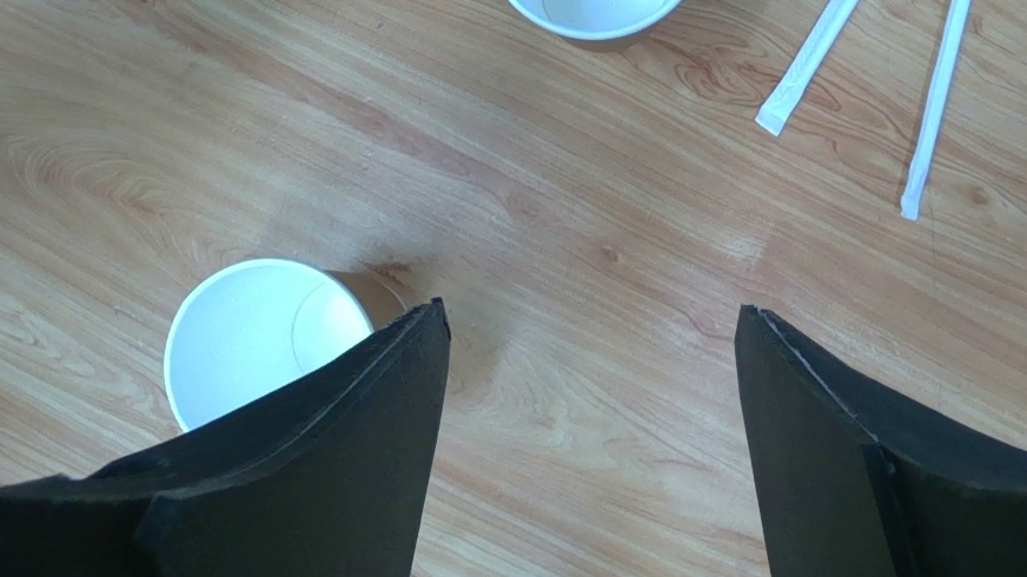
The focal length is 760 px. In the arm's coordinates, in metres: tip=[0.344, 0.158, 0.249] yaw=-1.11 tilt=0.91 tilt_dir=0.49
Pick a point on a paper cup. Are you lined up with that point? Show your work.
Paper cup: at (269, 318)
Going straight down, the gripper lands at: (610, 281)
Error right in the image ≈ -0.160 m
Error up in the image ≈ -0.017 m
Image right, in the arm's axes = (cos(yaw), sin(yaw)) = (cos(-1.11), sin(-1.11)) = (0.445, -0.896)
Image up, in the arm's axes = (-sin(yaw), cos(yaw)) = (0.896, 0.445)
Move = error right × image right + error up × image up = -0.160 × (0.445, -0.896) + (-0.017) × (0.896, 0.445) = (-0.086, 0.136) m
Target = tip + move = (0.344, 0.158) + (-0.086, 0.136) = (0.258, 0.294) m
Length of the move = √((-0.086)² + 0.136²) = 0.161 m
Lined up (within 0.02 m)? 0.161 ≥ 0.02, so no
